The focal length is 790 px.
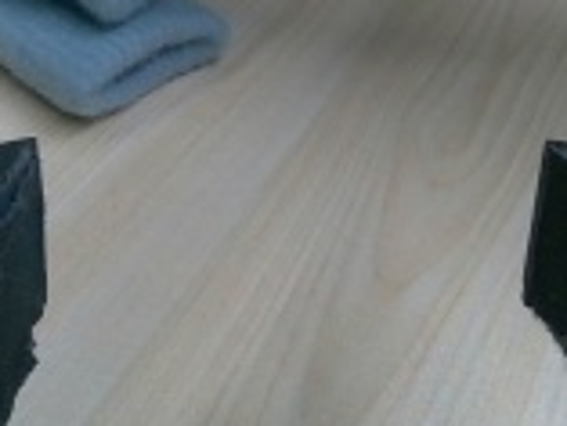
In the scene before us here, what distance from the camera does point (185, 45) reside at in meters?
0.20

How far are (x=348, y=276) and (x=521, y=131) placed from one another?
7.8 cm

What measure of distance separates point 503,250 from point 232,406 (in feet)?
0.26

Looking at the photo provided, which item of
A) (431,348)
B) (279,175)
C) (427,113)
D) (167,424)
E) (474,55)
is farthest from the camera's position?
(474,55)

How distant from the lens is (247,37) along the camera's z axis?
22.7 centimetres

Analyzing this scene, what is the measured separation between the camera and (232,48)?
0.22 metres

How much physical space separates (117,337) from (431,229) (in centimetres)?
8.1

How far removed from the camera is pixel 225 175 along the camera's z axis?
0.627 ft

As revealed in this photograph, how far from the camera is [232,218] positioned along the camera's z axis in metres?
0.18

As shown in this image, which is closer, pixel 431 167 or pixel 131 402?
pixel 131 402

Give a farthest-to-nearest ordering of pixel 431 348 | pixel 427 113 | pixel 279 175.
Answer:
pixel 427 113 → pixel 279 175 → pixel 431 348

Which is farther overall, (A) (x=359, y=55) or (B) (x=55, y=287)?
(A) (x=359, y=55)

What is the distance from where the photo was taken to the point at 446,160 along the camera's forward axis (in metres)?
0.21

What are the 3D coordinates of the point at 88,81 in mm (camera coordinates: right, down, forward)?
(-46, -31, 178)

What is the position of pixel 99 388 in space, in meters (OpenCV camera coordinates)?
(-0.035, 0.033, 0.150)

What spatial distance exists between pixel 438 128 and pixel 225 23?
6.5cm

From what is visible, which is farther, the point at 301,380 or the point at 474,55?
the point at 474,55

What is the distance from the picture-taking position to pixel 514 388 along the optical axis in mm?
170

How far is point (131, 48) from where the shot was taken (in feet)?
0.61

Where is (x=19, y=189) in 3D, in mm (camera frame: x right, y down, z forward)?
(-30, -3, 87)

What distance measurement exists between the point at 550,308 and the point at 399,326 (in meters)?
0.08

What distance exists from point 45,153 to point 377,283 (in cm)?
8.3

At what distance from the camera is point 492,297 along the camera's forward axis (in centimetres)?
18.4
